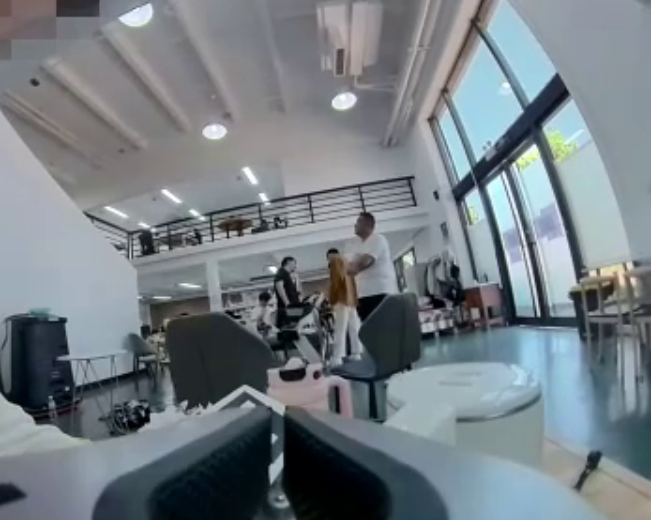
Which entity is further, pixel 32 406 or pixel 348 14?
pixel 348 14

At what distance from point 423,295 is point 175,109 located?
6.921 meters

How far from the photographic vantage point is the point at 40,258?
245.3 centimetres

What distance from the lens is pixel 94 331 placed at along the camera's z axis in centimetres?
323.3

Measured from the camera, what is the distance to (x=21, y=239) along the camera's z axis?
85.88 inches

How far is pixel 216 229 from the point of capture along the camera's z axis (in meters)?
6.501

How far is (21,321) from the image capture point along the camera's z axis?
1.854 m

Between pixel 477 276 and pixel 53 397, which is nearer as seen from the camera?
pixel 53 397

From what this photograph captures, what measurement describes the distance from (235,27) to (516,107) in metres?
4.811

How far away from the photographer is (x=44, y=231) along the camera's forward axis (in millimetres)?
2567

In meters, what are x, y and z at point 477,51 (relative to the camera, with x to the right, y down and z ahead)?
(2.614, -3.381, 3.927)

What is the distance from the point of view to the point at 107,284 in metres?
3.797

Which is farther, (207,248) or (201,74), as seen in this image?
(207,248)

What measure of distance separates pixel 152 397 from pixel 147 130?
6184 mm

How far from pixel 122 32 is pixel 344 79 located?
4.558 meters

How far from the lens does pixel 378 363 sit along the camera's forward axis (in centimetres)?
149.9

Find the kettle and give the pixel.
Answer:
[468, 398]

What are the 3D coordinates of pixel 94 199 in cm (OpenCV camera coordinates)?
(-597.8, -165.5, 585.2)
